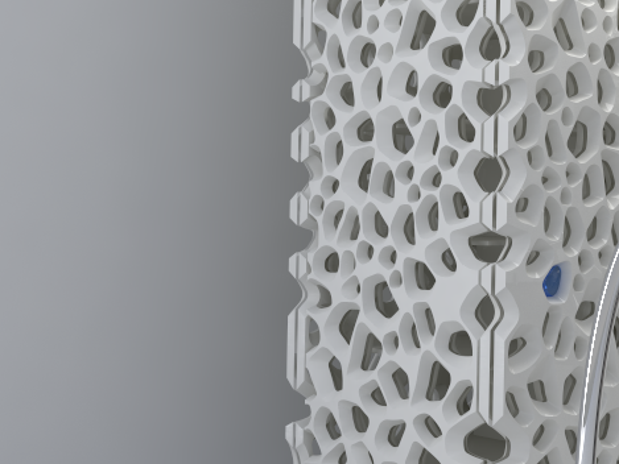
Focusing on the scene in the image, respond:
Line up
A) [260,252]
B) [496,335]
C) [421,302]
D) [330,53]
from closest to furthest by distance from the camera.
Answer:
[496,335], [421,302], [330,53], [260,252]

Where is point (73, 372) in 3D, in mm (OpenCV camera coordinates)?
(-1118, 668, 5721)

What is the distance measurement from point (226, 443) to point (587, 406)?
3363 millimetres

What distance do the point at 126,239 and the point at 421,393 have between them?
1.92 metres

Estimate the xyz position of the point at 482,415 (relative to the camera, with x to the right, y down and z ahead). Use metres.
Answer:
(0.65, 0.69, 4.38)

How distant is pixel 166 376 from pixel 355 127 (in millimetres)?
1845

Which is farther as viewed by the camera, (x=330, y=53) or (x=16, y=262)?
(x=16, y=262)

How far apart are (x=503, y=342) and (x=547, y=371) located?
1.06 ft

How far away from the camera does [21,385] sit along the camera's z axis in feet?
18.2

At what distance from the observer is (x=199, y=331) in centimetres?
619

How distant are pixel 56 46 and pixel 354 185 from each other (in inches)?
65.4

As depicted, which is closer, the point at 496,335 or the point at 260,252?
the point at 496,335

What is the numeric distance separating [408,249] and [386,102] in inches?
24.2

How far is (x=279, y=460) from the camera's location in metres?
6.55

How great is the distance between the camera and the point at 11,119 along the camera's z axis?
5.48 m

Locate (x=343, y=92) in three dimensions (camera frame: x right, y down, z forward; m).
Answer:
(0.15, -0.61, 5.09)

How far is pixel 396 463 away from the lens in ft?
15.5

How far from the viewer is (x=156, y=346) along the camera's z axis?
6.02 metres

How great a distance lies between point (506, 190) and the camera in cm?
434

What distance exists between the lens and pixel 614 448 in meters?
4.77

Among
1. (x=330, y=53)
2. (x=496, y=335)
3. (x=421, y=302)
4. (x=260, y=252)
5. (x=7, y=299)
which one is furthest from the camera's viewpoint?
(x=260, y=252)

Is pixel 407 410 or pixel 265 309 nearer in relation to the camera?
pixel 407 410

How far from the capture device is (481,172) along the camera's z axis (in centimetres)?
562
